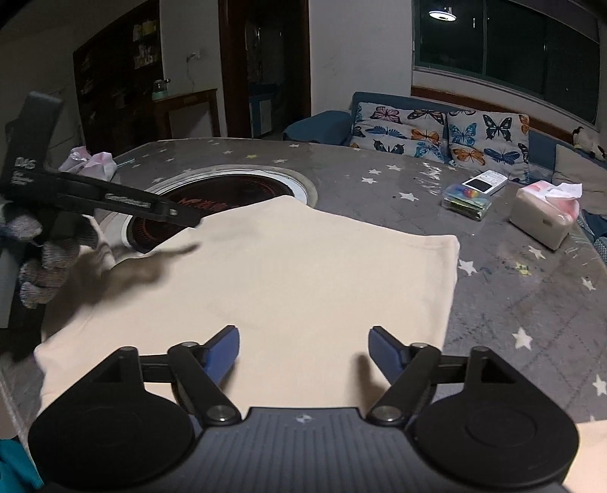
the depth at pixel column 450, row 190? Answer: Approx. 34.5 centimetres.
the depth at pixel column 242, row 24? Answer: Approx. 189.4 centimetres.
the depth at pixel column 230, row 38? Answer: Approx. 184.7 centimetres.
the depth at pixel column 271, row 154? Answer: Approx. 53.4 centimetres.
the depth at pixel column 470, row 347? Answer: Approx. 17.1 centimetres.
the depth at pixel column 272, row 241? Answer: Approx. 26.8 centimetres.
